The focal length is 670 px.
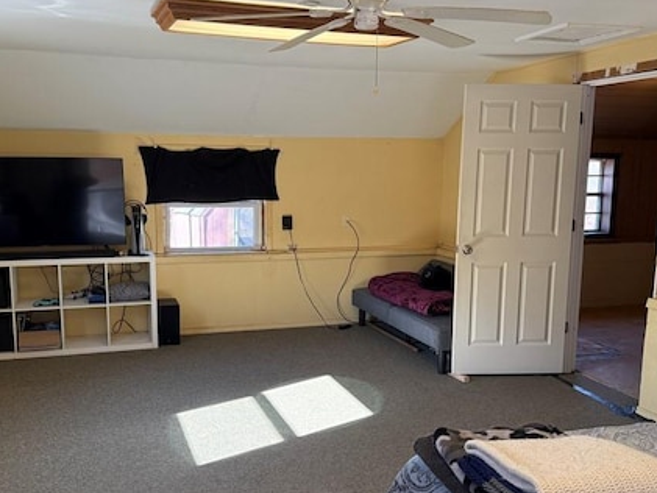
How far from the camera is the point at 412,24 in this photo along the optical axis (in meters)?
2.72

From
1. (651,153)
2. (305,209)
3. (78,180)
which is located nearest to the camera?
(78,180)

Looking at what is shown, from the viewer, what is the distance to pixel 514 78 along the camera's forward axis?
535 cm

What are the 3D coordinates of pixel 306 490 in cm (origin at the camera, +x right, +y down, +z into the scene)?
(-10, 112, 305)

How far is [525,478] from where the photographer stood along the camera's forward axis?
1.66 meters

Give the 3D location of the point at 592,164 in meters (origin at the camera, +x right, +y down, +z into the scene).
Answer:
(2.76, -0.85, 7.20)

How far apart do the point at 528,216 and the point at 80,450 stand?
10.5 feet

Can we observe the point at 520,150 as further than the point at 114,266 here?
No

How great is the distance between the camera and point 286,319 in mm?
6065

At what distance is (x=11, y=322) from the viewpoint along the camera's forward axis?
496 centimetres

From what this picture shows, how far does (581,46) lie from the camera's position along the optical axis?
435 centimetres

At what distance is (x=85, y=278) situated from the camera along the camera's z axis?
551cm

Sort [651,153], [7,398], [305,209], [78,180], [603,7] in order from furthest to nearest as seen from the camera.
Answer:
[651,153] > [305,209] > [78,180] > [7,398] > [603,7]

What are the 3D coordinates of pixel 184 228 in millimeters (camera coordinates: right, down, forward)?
(-1244, -153, 5816)

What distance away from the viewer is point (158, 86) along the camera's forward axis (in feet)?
16.7

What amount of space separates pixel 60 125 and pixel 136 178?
707 millimetres

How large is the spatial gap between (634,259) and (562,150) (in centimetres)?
326

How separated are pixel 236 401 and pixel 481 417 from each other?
58.9 inches

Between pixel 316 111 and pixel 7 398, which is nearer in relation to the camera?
pixel 7 398

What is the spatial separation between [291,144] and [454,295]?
2.13 metres

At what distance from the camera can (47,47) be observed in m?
4.43

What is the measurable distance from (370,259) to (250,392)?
2258 mm

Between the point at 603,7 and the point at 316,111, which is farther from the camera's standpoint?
the point at 316,111
